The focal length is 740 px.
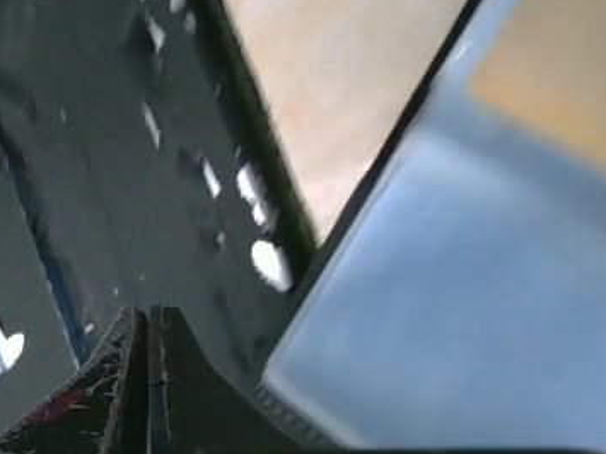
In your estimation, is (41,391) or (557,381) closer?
(557,381)

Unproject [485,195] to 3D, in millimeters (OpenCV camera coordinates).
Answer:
(34, -6, 151)

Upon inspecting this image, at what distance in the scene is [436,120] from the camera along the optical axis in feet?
0.500

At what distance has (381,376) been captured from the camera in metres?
0.163

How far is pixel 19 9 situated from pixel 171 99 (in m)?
0.050

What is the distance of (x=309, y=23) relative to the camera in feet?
0.519

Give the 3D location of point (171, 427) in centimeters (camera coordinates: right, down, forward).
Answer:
(-1.5, 2.3, 8.4)

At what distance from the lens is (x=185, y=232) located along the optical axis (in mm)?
173

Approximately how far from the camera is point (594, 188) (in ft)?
0.474

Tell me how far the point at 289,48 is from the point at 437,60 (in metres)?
0.031

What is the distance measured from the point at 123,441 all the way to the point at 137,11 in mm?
118

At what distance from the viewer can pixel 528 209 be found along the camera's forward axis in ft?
0.488

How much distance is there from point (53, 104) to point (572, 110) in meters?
0.117

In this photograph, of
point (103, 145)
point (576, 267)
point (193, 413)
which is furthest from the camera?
point (103, 145)

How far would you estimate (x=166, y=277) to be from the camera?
6.94 inches

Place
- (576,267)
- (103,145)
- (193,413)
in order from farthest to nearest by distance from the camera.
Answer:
(103,145)
(576,267)
(193,413)

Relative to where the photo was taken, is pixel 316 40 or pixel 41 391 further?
pixel 41 391

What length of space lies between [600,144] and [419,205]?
0.034 m

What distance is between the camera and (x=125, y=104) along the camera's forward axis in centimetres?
17.4

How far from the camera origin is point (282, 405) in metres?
0.171

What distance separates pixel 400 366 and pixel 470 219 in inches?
1.35

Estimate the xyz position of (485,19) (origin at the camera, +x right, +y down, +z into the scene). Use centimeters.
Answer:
(3.4, -3.9, 14.7)
